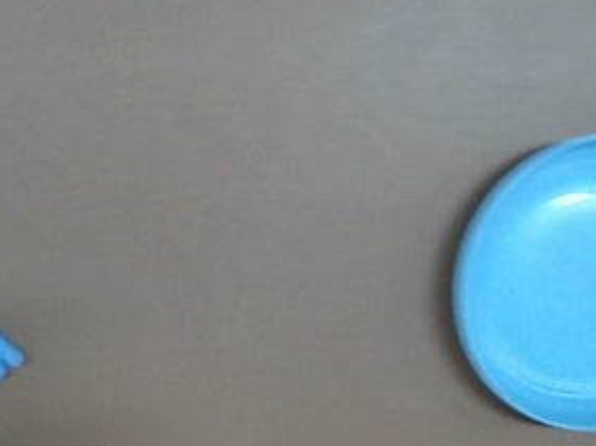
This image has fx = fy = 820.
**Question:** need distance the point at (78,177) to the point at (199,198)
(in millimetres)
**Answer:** They're about 77 millimetres apart.

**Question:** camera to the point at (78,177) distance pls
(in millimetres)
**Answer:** Depth: 512 millimetres.

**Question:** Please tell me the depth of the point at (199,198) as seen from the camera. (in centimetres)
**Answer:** That's 52.4 centimetres.

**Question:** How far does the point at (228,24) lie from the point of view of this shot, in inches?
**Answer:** About 20.5 inches.

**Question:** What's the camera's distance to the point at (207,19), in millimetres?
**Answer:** Around 518 millimetres.

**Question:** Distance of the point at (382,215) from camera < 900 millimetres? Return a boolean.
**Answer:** True

